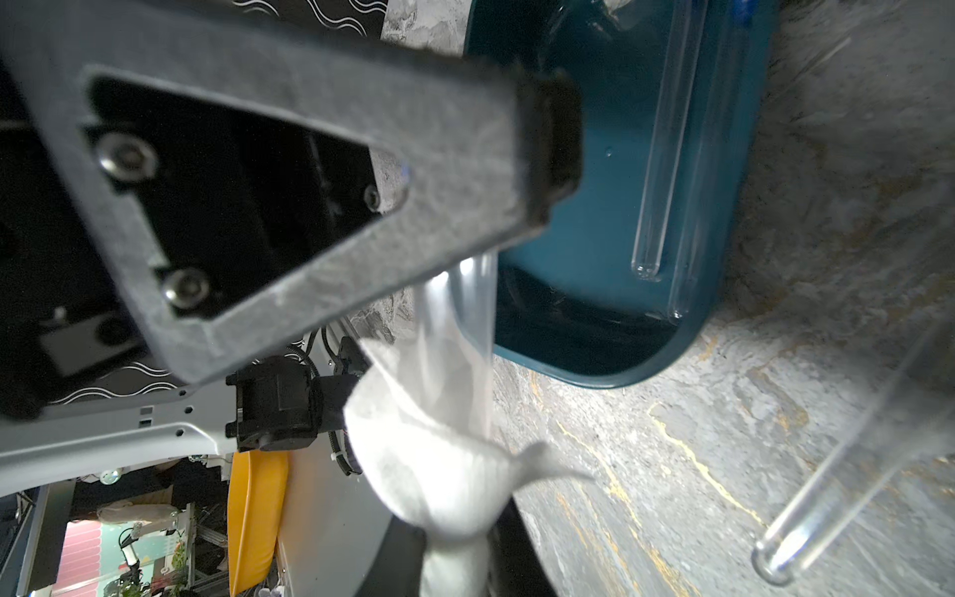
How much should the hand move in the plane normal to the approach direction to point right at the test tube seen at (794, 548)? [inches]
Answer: Go 5.4 in to the right and 2.5 in down.
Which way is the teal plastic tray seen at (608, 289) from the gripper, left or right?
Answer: The teal plastic tray seen at (608, 289)? right.
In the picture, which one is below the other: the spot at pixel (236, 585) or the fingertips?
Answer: The spot at pixel (236, 585) appears below the fingertips in the picture.
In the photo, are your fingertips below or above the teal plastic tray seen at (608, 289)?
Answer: The fingertips appear below the teal plastic tray seen at (608, 289) in the photo.
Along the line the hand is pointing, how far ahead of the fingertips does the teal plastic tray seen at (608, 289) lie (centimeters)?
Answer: Approx. 12.3 cm.
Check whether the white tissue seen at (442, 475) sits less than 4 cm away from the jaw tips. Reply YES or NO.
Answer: YES
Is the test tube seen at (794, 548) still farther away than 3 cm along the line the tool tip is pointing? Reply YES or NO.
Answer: NO
